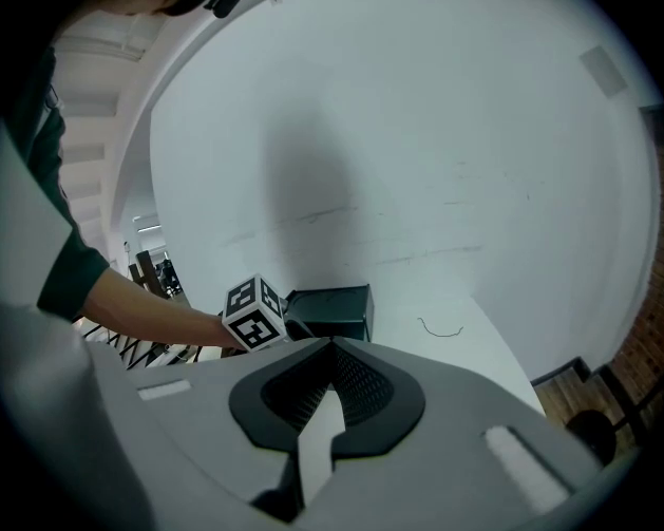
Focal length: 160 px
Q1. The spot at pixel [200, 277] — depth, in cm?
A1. The spot at pixel [200, 277] lies at roughly 65.6 centimetres from the camera.

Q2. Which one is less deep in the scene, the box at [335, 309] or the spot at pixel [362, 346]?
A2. Between the box at [335, 309] and the spot at pixel [362, 346], the one closer to the camera is the spot at pixel [362, 346].

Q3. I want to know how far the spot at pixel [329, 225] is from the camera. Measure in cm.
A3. From the viewpoint of this photo, the spot at pixel [329, 225] is 39.9 centimetres away.

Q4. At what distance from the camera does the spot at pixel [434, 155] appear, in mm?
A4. Along the camera's viewing axis, the spot at pixel [434, 155] is 275 millimetres out.

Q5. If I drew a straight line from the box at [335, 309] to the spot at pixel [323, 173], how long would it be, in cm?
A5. The box at [335, 309] and the spot at pixel [323, 173] sit about 33.1 centimetres from each other.

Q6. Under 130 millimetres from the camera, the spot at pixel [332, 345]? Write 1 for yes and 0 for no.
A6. 1

